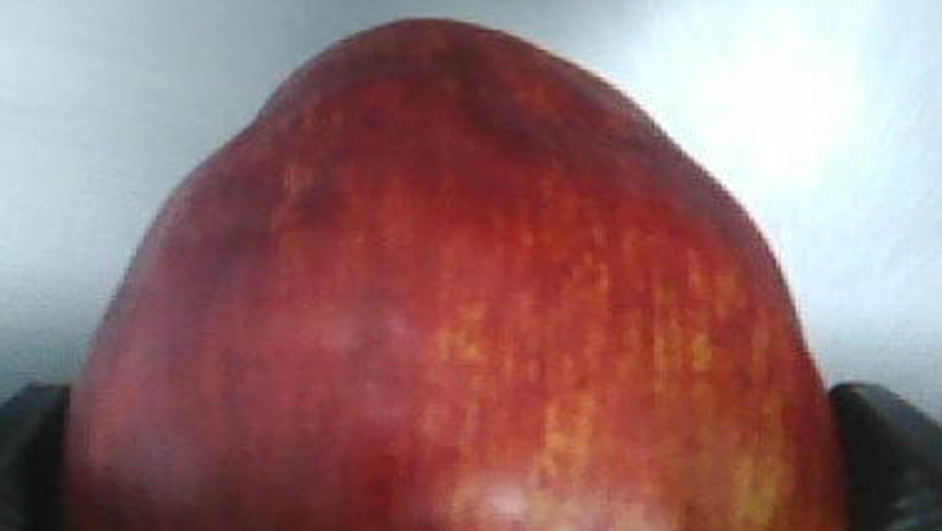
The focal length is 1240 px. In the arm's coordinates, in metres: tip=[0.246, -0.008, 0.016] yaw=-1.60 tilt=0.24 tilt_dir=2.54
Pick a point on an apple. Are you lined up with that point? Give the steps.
Apple: at (457, 467)
Spot straight below the gripper: (526, 20)
Error right in the image: about 0.003 m
Error up in the image: about 0.029 m (measured parallel to the ground, though from here the point appears below the landing spot)
Image right, in the arm's axes = (cos(yaw), sin(yaw)) = (cos(-1.60), sin(-1.60)) = (-0.029, -1.000)
Image up, in the arm's axes = (-sin(yaw), cos(yaw)) = (1.000, -0.029)
Move = error right * image right + error up * image up = 0.003 * (-0.029, -1.000) + 0.029 * (1.000, -0.029) = (0.029, -0.004) m
New position = tip + move = (0.246, -0.008) + (0.029, -0.004) = (0.275, -0.012) m
Distance to move = sqrt(0.029^2 + (-0.004)^2) = 0.029 m
Lined up (within 0.02 m)? 0.029 >= 0.02, so no
